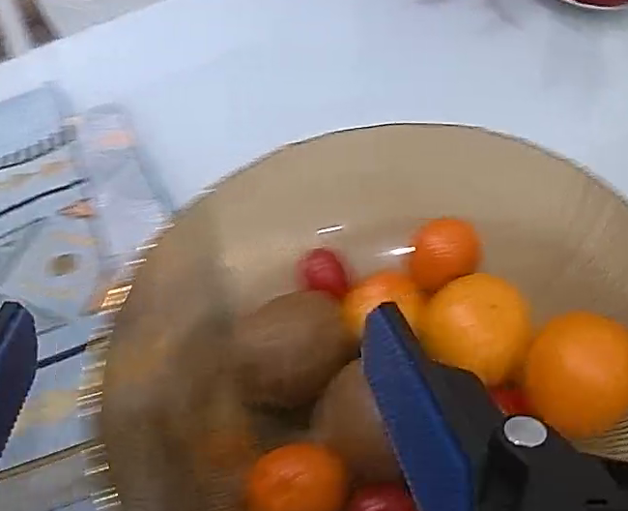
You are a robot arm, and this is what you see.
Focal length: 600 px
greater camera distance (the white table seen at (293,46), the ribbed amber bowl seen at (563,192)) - The white table
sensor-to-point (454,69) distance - 18 in
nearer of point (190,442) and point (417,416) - Point (417,416)
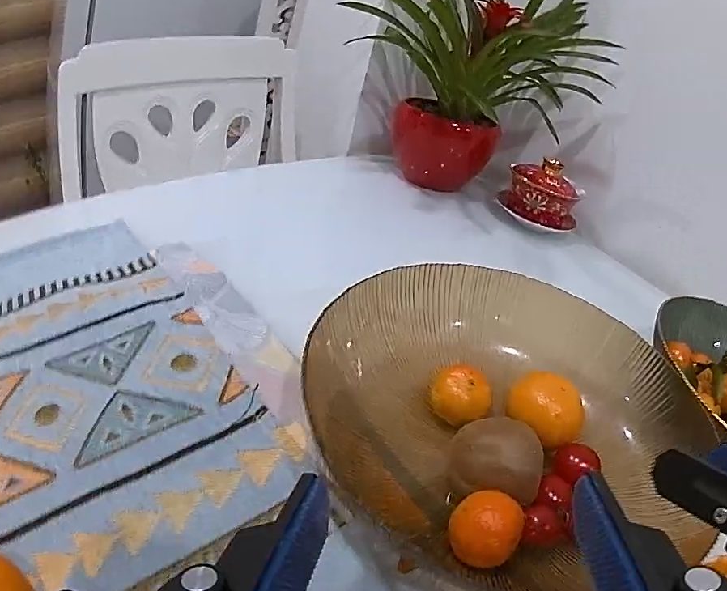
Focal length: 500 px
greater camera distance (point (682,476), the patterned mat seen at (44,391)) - The patterned mat seen at (44,391)
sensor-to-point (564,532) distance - 10 in
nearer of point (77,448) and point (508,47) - Point (77,448)
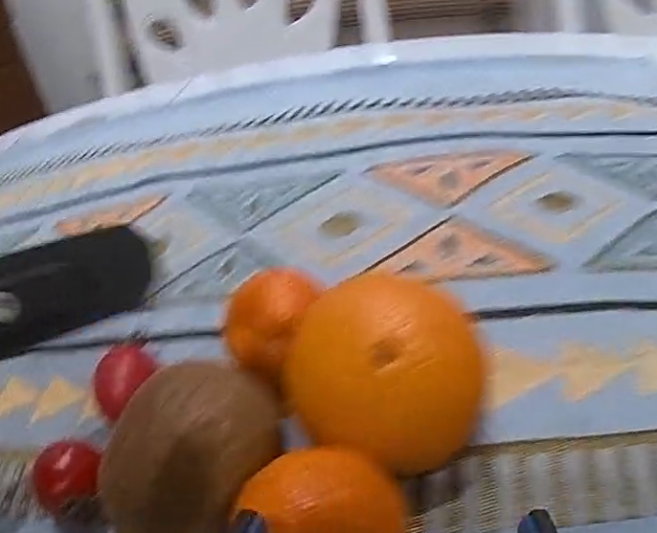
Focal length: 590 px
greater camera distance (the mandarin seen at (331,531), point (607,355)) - Point (607,355)
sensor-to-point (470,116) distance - 13 in
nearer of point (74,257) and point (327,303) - Point (74,257)
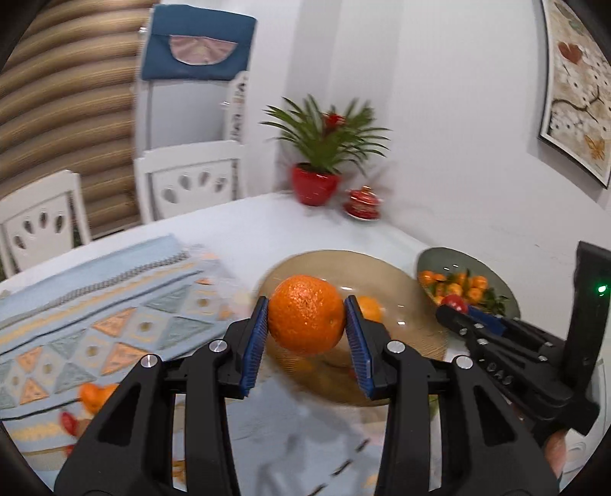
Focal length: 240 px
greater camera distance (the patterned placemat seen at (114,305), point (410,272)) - Point (410,272)
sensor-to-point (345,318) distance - 4 in
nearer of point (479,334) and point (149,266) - Point (479,334)
